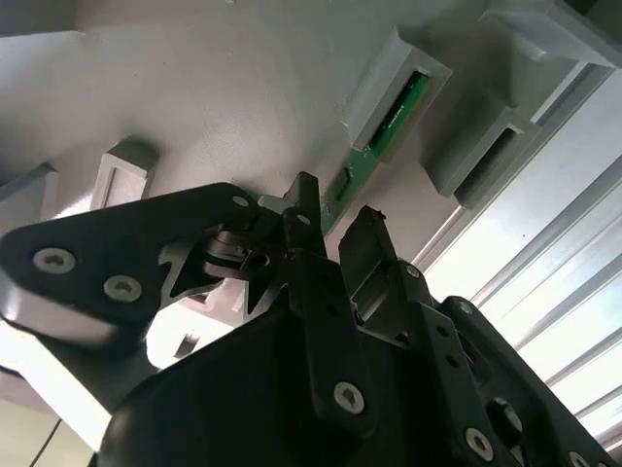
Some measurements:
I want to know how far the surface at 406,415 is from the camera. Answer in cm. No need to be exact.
Depth: 7 centimeters.
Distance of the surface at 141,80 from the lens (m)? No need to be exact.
About 0.14 meters from the camera.
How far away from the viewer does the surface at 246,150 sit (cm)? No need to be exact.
15 centimeters from the camera.
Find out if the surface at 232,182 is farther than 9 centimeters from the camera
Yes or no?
yes
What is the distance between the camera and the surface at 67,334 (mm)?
Approximately 66 millimeters.
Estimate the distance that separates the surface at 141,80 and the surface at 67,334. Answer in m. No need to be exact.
Just about 0.11 meters.
